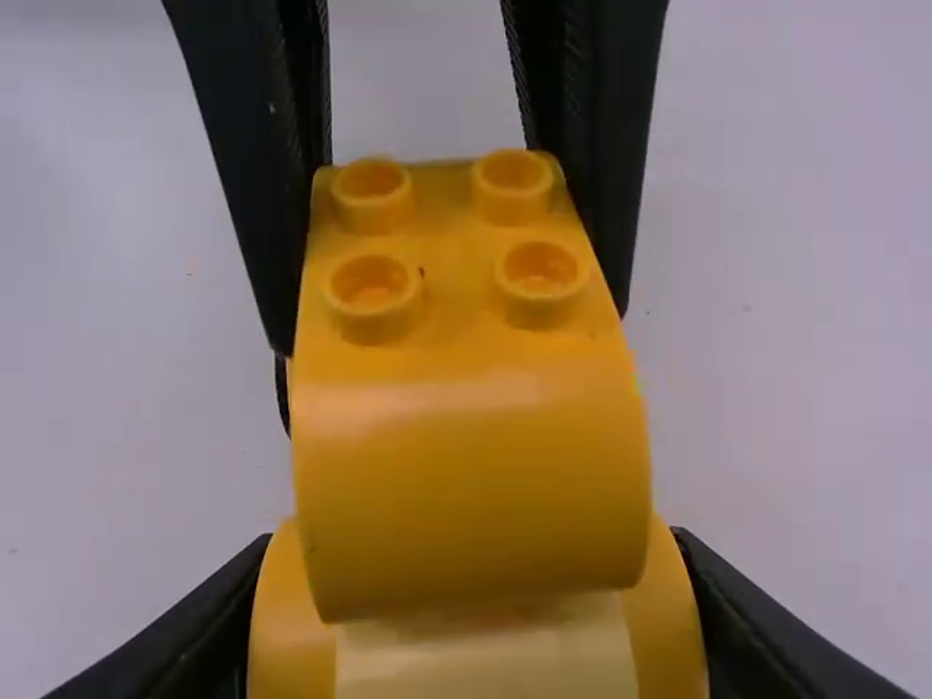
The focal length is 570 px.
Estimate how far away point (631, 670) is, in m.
0.06
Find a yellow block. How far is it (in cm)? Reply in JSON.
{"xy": [471, 430], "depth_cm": 5.4}
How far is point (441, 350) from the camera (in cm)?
5.7
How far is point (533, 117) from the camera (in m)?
0.09
